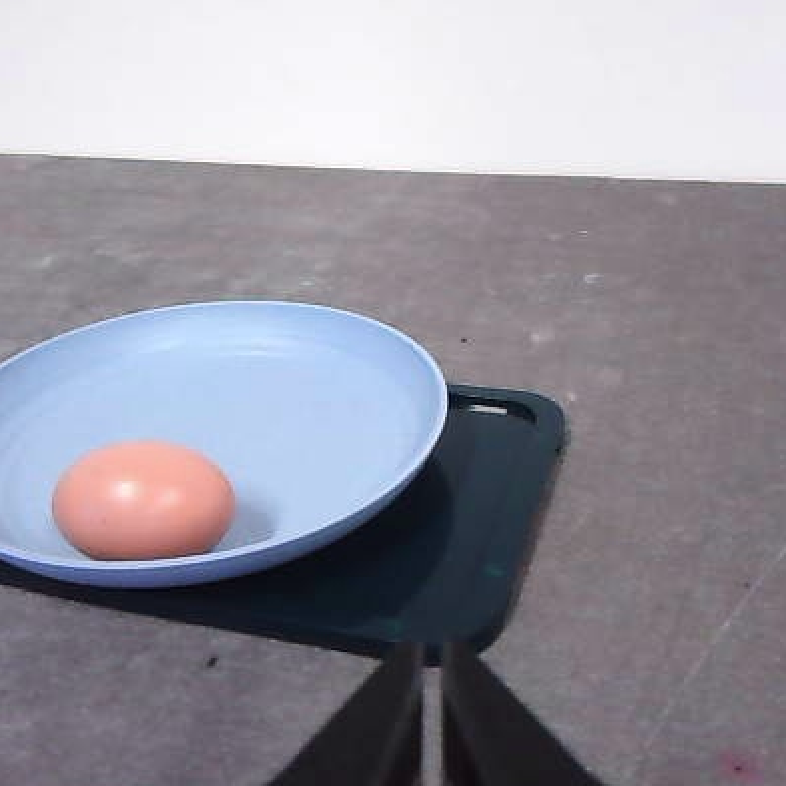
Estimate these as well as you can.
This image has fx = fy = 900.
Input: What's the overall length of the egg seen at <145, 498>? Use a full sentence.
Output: At full length, the egg seen at <145, 498> measures close to 5.9 cm.
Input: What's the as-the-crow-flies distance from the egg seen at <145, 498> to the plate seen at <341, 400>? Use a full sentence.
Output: In the real scene, the egg seen at <145, 498> and the plate seen at <341, 400> are separated by 12.7 cm, point to point.
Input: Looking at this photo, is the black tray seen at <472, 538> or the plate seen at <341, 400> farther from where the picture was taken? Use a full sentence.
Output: Of the black tray seen at <472, 538> and the plate seen at <341, 400>, the one with the larger depth is the plate.
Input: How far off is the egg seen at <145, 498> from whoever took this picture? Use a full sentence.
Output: The egg seen at <145, 498> sits 28.8 cm from the camera.
